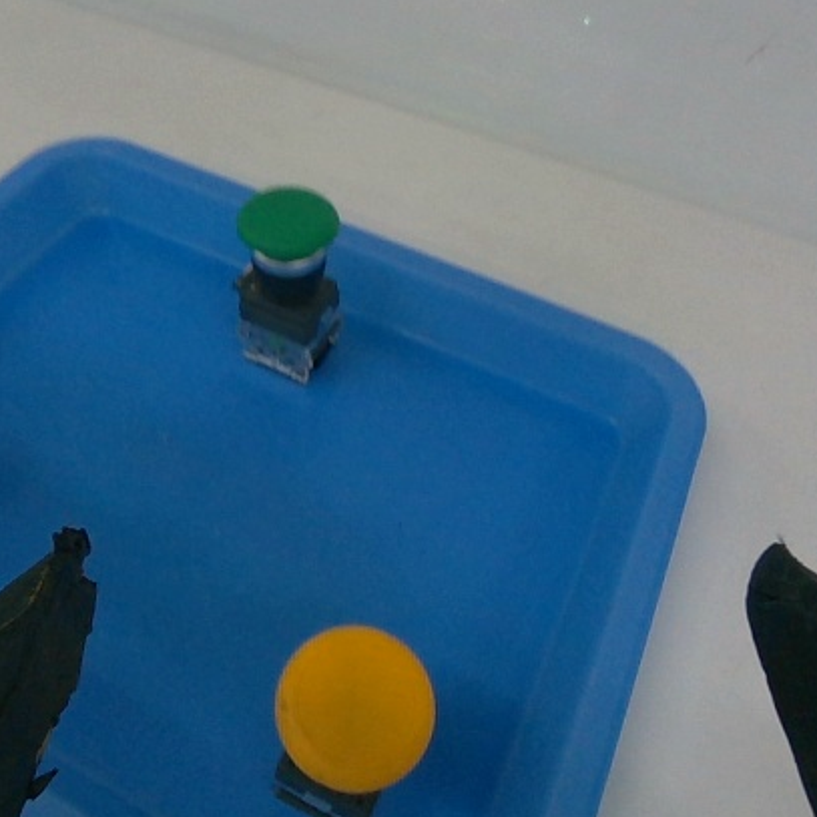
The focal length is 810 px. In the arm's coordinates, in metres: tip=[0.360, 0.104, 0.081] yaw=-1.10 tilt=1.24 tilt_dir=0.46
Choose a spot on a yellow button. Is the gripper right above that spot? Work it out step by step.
Yellow button: pixel (354, 709)
Going straight down, the gripper lands at: (368, 804)
Error right in the image: about -0.003 m
Error up in the image: about 0.020 m
Image right, in the arm's axes = (cos(yaw), sin(yaw)) = (cos(-1.10), sin(-1.10)) = (0.454, -0.891)
Image up, in the arm's axes = (-sin(yaw), cos(yaw)) = (0.891, 0.454)
Move = error right * image right + error up * image up = -0.003 * (0.454, -0.891) + 0.020 * (0.891, 0.454) = (0.016, 0.012) m
Goal = tip + move = (0.360, 0.104) + (0.016, 0.012) = (0.376, 0.116) m
Length of the move = sqrt(0.016^2 + 0.012^2) = 0.02000 m
Lined up (within 0.02 m)? 0.02000 >= 0.02, so no
